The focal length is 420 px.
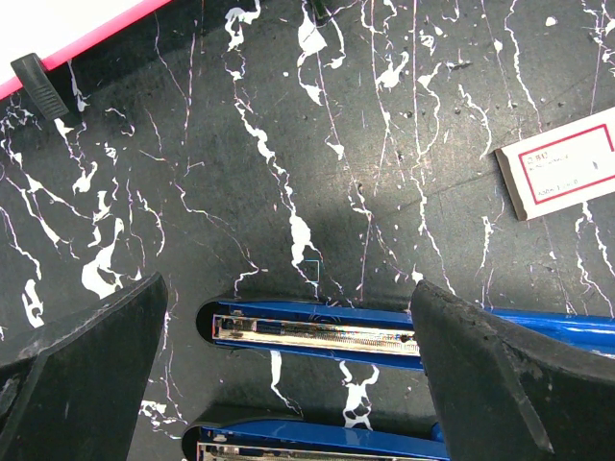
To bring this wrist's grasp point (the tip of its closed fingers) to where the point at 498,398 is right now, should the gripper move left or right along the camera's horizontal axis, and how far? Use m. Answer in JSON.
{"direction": "right", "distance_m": 0.048}

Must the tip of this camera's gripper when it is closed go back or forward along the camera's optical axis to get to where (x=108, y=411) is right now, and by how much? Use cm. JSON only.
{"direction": "back", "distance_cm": 4.7}

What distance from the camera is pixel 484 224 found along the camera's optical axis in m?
0.223

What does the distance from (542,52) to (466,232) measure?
9.9 cm

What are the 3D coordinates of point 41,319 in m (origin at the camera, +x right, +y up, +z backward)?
(-0.171, -0.057, -0.258)

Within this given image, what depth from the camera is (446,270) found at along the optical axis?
227 millimetres

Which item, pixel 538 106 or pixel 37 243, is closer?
pixel 538 106

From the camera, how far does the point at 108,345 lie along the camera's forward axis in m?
0.102

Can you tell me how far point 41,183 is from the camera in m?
0.252

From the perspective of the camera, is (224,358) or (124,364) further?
(224,358)

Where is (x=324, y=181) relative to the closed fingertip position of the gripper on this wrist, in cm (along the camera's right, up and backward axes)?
(1.7, 4.6, -8.2)

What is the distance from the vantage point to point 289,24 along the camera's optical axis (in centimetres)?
22.8

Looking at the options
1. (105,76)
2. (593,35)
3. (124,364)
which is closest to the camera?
(124,364)

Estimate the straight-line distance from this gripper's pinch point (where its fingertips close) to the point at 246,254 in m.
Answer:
0.095

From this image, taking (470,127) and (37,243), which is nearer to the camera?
(470,127)

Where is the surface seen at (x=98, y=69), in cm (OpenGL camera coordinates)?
(-12.5, 9.6, -24.3)

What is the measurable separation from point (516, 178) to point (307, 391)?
161 mm

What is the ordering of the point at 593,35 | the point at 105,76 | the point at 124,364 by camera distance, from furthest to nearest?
1. the point at 105,76
2. the point at 593,35
3. the point at 124,364

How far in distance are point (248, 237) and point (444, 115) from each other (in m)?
0.126

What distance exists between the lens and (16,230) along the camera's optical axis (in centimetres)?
25.6

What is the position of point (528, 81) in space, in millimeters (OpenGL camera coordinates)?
(113, 77, -216)

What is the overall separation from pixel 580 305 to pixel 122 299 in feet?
0.730

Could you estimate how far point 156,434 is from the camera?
0.254 m

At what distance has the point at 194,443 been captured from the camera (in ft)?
0.736

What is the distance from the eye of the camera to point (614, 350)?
0.210 metres

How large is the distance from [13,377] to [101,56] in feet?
0.751

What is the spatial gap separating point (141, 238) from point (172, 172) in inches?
1.75
